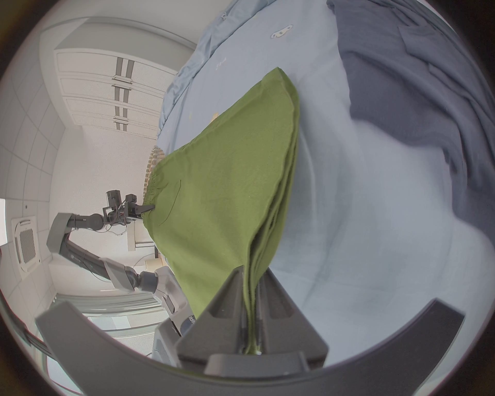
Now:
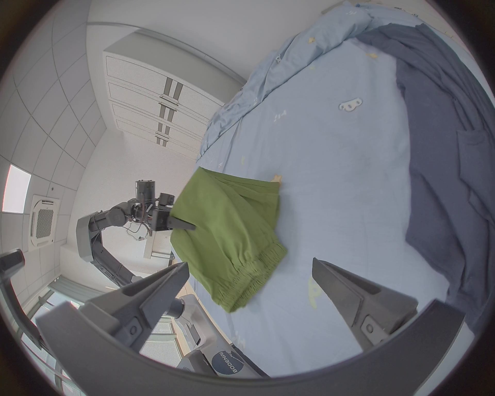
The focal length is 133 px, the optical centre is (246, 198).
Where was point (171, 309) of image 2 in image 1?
[146, 284]
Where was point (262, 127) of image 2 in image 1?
[207, 79]
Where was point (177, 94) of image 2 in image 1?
[130, 72]
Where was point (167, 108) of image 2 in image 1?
[121, 89]
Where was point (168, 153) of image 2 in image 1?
[130, 137]
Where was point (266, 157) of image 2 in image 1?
[207, 102]
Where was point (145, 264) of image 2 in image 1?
[130, 257]
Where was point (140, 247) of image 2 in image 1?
[123, 242]
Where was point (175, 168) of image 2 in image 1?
[140, 152]
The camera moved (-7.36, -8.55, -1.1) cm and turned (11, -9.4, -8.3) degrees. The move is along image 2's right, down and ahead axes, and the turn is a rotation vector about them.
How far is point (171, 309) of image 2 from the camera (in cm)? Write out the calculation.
Match in image 1: (146, 284)
Lens distortion: too large to triangulate
Estimated depth ≈ 37.7 cm
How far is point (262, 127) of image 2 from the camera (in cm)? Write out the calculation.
Match in image 1: (207, 79)
Lens distortion: too large to triangulate
Estimated depth ≈ 45.0 cm
